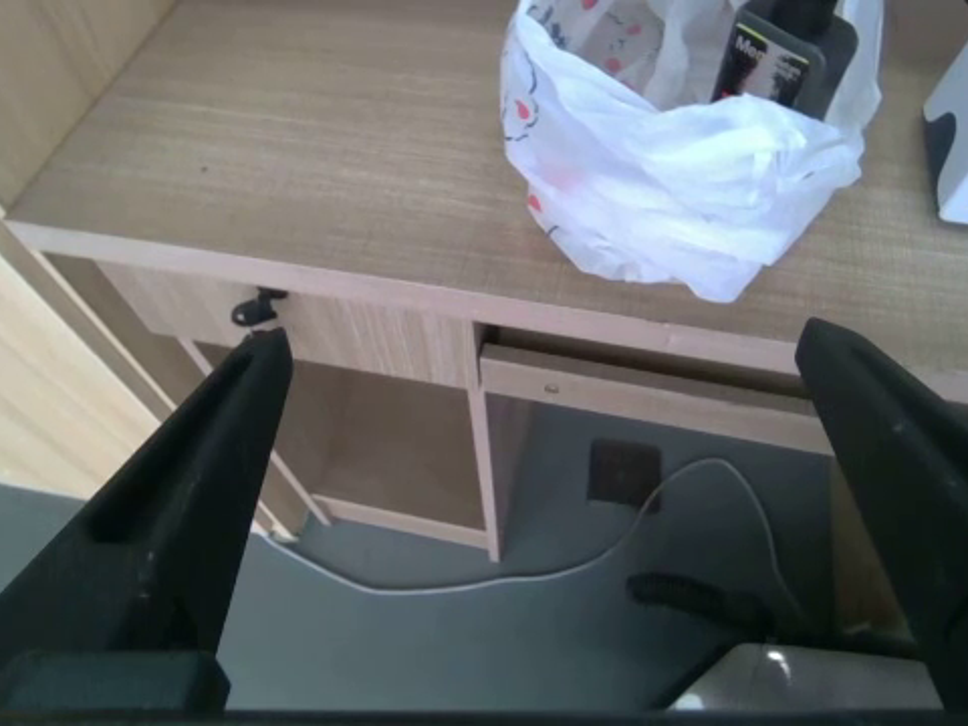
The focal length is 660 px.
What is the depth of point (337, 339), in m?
0.511
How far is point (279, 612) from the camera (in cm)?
99.7
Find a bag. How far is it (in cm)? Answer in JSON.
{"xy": [684, 182], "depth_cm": 28.3}
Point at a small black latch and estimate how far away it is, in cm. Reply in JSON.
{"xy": [253, 311], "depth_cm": 45.9}
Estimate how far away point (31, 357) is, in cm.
59.2
